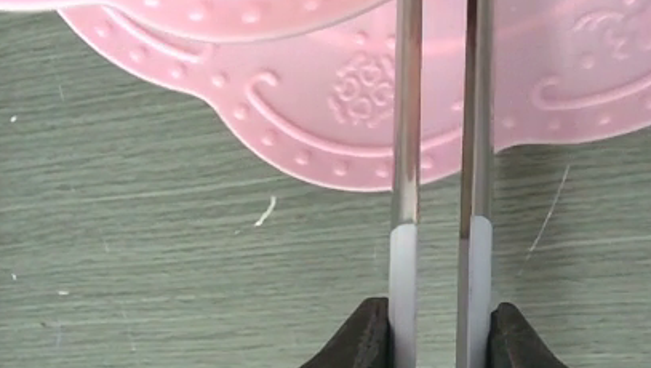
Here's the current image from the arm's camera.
**Question:** The point at 359,352 or the point at 223,87, farther from camera?
**Answer:** the point at 223,87

**Question:** The point at 533,322 or the point at 8,156, farther from camera?
**Answer:** the point at 8,156

**Question:** The point at 293,348 or the point at 592,95, farther from camera?
**Answer:** the point at 293,348

**Question:** What is the distance between the camera and the point at 181,69?
**Answer:** 21.0 cm

**Question:** The point at 592,95 and the point at 8,156: distance?
**Answer:** 20.6 cm

**Question:** Could you work out the distance between the point at 293,348 and the point at 223,87?
**Answer:** 8.8 cm

